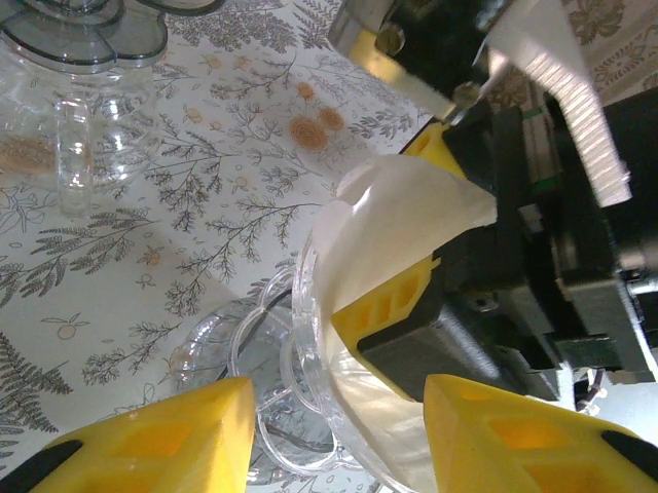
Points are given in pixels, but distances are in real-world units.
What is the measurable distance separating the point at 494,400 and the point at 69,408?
0.223 metres

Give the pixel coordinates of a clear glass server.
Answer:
(77, 103)

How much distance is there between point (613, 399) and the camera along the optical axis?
0.466 meters

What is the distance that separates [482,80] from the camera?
0.271 feet

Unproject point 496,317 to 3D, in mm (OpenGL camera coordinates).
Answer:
(45, -20, -110)

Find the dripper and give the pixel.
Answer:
(303,340)

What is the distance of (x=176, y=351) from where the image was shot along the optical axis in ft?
0.810

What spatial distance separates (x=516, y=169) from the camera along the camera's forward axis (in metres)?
0.110

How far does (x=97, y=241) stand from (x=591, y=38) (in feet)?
2.084

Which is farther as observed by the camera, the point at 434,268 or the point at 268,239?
the point at 268,239

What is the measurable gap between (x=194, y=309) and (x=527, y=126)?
0.724ft

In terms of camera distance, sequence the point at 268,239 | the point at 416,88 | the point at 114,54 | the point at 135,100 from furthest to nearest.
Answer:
the point at 268,239 > the point at 135,100 > the point at 114,54 > the point at 416,88

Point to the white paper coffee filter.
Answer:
[401,216]

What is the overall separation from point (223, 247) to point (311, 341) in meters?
0.196

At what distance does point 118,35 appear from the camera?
0.194 m

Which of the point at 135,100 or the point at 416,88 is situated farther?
the point at 135,100

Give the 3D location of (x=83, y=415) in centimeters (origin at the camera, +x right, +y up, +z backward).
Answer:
(-13.2, -9.0, -21.1)

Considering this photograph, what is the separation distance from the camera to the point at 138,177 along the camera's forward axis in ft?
0.918

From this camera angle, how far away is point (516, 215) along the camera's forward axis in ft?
0.325

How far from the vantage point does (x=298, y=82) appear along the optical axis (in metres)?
0.407
